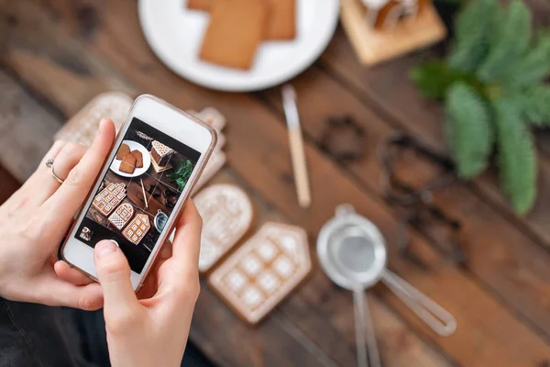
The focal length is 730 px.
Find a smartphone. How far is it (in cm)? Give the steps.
Location: (141, 186)
Edge pixels: (90, 276), (183, 113)
Apparent size = sqrt((183 - 90)^2 + (276 - 113)^2) = 188 px
True size ≈ 13.4 cm
Distance = focal length * true size / apparent size = 730 * 13.4 / 188 = 52.0 cm
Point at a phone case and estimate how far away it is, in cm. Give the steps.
Location: (183, 195)
Edge pixels: (97, 280), (191, 115)
Apparent size = sqrt((191 - 97)^2 + (280 - 115)^2) = 190 px
True size ≈ 13.5 cm
Distance = focal length * true size / apparent size = 730 * 13.5 / 190 = 51.9 cm
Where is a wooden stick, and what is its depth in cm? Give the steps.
Location: (296, 147)
Edge pixels: (287, 84), (305, 206)
Apparent size = sqrt((305 - 287)^2 + (206 - 84)^2) = 123 px
True size ≈ 11.1 cm
Distance = focal length * true size / apparent size = 730 * 11.1 / 123 = 65.9 cm
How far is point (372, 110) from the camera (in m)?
0.677
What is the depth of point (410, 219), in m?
0.645
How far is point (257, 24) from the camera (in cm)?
66.9
